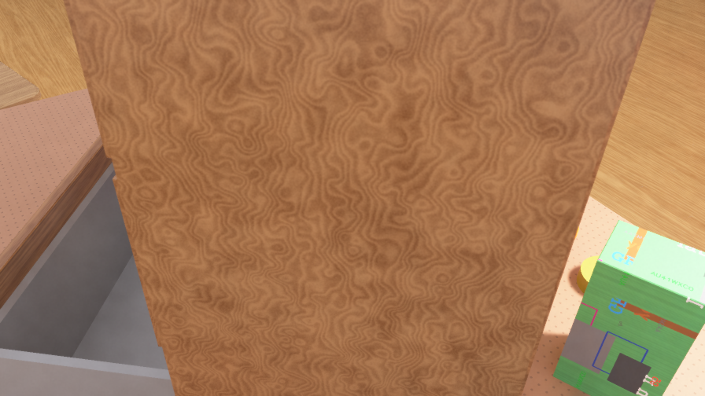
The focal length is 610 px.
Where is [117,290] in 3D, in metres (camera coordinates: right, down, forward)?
(-0.260, 0.102, 0.679)

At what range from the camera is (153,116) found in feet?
0.950

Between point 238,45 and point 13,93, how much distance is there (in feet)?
5.752

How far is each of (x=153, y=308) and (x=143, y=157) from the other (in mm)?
116

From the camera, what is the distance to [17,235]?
1.743 ft

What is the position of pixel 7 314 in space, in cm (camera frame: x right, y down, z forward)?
(-28.1, 9.5, 50.0)

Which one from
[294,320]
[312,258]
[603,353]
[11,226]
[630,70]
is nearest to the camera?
[630,70]

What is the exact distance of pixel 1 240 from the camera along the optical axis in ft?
2.473

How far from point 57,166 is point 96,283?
308 mm

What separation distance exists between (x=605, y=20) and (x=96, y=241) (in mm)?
550

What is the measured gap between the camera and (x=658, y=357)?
53.2cm

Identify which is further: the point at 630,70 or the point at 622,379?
the point at 622,379

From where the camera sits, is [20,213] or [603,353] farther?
[20,213]

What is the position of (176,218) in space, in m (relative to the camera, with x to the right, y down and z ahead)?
(-0.094, 0.011, 0.329)

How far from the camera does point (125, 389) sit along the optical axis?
47.1cm

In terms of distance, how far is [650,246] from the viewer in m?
0.531

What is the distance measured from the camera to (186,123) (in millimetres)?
290

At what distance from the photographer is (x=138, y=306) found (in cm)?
66.1

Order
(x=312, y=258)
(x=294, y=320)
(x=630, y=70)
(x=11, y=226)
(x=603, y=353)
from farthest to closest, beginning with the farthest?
(x=11, y=226) → (x=603, y=353) → (x=294, y=320) → (x=312, y=258) → (x=630, y=70)

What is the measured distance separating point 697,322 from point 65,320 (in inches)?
22.09

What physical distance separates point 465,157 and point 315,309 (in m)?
0.137

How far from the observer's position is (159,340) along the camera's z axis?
1.387 ft

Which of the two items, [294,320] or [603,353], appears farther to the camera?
[603,353]
